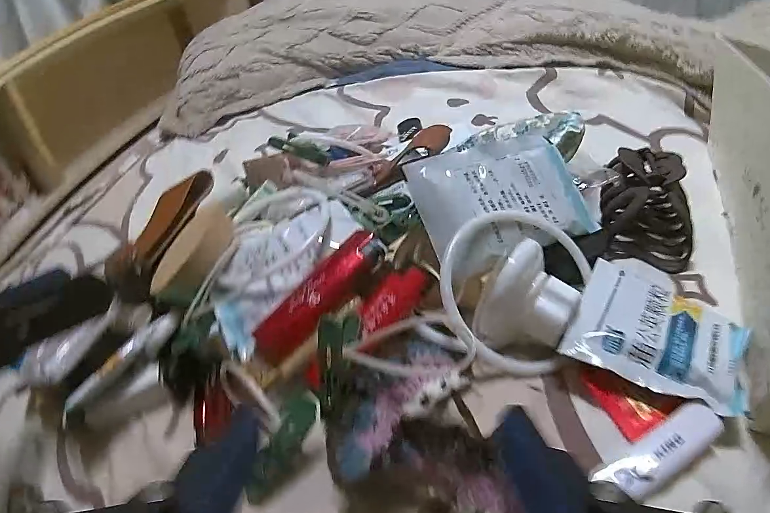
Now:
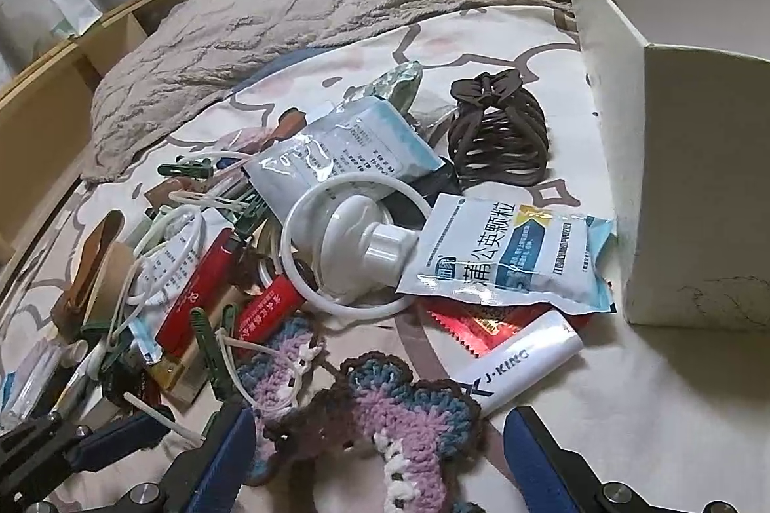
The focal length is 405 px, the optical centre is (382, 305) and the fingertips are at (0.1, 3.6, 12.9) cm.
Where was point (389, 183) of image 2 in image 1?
[554, 234]
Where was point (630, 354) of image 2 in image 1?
[748, 457]
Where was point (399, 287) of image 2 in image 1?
[560, 347]
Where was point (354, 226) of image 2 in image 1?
[528, 273]
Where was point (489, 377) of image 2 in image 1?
[650, 462]
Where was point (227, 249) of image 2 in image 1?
[361, 253]
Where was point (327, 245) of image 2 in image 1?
[502, 286]
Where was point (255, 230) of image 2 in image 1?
[395, 241]
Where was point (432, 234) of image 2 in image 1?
[595, 300]
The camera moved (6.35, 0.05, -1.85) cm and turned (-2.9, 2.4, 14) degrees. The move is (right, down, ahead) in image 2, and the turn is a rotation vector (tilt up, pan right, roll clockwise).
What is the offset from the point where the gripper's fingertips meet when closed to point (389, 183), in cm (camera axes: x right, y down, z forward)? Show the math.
In image 1: (554, 234)
Lens distortion: too large to triangulate
Depth by eye ≈ 21.0 cm
Right of the camera ≈ 0.4 cm
Down from the camera ≈ -6.5 cm
From the fingertips = (right, down, depth) - fingertips = (0.4, -6.5, 21.0) - (0.1, 3.6, 12.9) = (0.3, -10.1, 8.1) cm
Is that point where the fingertips would close? no
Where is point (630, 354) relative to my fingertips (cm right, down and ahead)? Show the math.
In image 1: (748, 457)
Lens distortion: too large to triangulate
Depth by eye ≈ 13.5 cm
Right of the camera ≈ 9.6 cm
Down from the camera ≈ 1.9 cm
From the fingertips = (right, down, depth) - fingertips = (9.6, 1.9, 13.5) - (0.1, 3.6, 12.9) = (9.5, -1.7, 0.6) cm
Is that point where the fingertips would close? no
